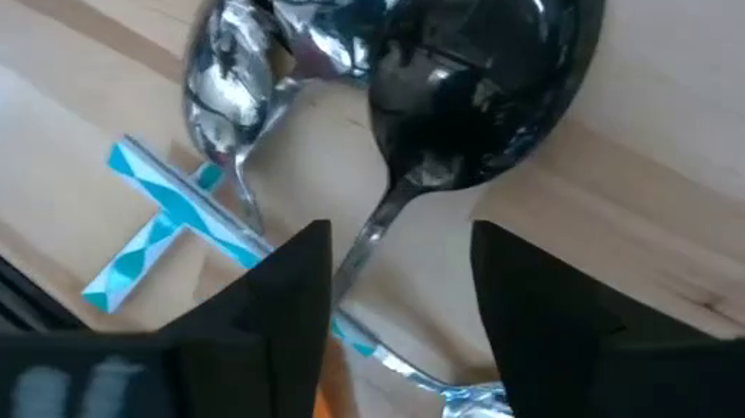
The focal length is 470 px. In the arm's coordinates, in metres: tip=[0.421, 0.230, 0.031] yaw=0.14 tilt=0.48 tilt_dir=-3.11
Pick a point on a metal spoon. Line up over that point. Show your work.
Metal spoon: pixel (492, 30)
Where the gripper would land: (441, 203)
Offset right in the picture ≈ 0.016 m
Offset up in the picture ≈ 0.048 m
Picture right, in the arm's axes = (cos(yaw), sin(yaw)) = (cos(0.14), sin(0.14)) = (0.990, 0.140)
Picture up, in the arm's axes = (-sin(yaw), cos(yaw)) = (-0.140, 0.990)
Move = offset right × picture right + offset up × picture up = 0.016 × (0.990, 0.140) + 0.048 × (-0.140, 0.990) = (0.009, 0.050) m
New position = tip + move = (0.421, 0.230) + (0.009, 0.050) = (0.430, 0.280) m
Length of the move = √(0.009² + 0.050²) = 0.051 m
Lined up already (within 0.02 m)? 0.051 ≥ 0.02, so no
